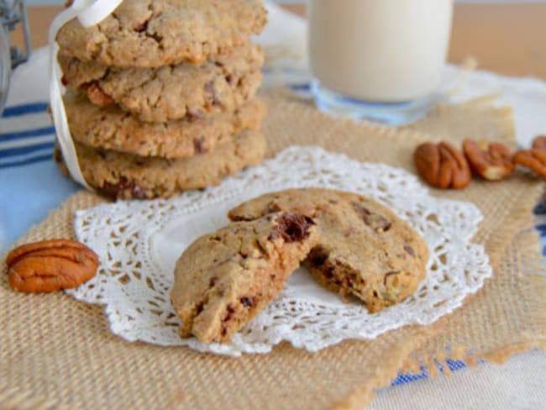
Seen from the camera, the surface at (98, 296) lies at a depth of 15 inches.
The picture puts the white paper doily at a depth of 15 inches.
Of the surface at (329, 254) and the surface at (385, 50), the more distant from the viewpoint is the surface at (385, 50).
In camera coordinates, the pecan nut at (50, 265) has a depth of 15 inches.
